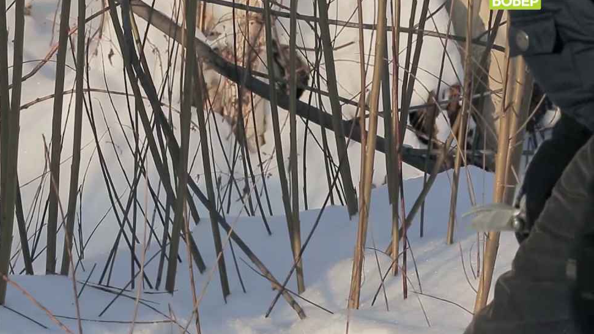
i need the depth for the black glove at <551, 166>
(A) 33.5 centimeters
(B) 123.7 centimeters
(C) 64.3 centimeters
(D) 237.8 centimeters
B
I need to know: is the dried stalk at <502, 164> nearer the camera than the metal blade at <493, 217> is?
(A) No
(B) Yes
A
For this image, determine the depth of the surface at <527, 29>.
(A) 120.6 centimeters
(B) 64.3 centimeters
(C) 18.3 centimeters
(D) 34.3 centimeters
A
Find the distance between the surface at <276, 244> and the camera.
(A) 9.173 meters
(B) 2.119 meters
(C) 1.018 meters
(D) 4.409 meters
B
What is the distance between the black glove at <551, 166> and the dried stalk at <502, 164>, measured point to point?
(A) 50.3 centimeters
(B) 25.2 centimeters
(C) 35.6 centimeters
C
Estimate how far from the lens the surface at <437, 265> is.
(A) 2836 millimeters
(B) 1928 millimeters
B
